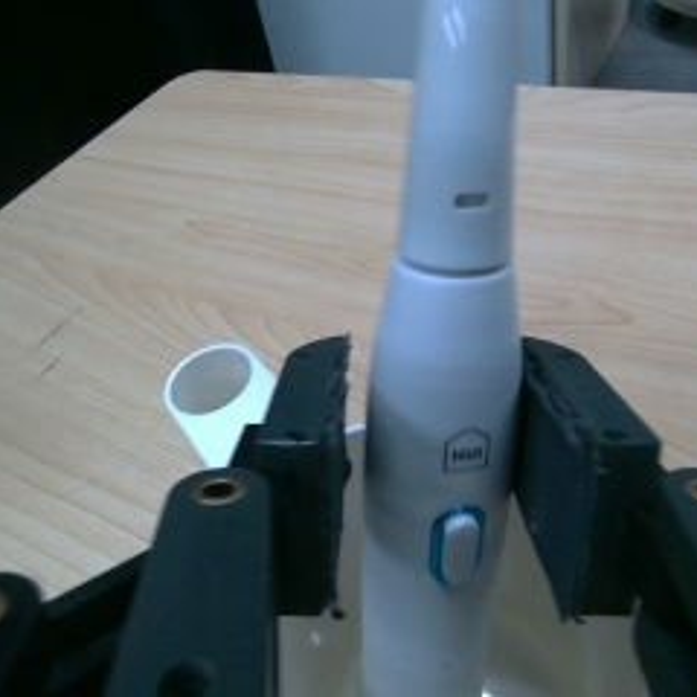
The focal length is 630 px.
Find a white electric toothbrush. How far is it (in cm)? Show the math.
Pixel: (448, 355)
Endpoints: (376, 342), (518, 355)
Size in pixels = sqrt((518 - 376)^2 + (355 - 342)^2) = 143 px
Physical size: about 1.9 cm
Depth = focal length * physical size / size in pixels = 630 * 1.9 / 143 = 8.4 cm
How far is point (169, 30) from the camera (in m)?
1.176
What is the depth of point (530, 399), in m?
0.090
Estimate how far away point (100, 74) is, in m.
1.083
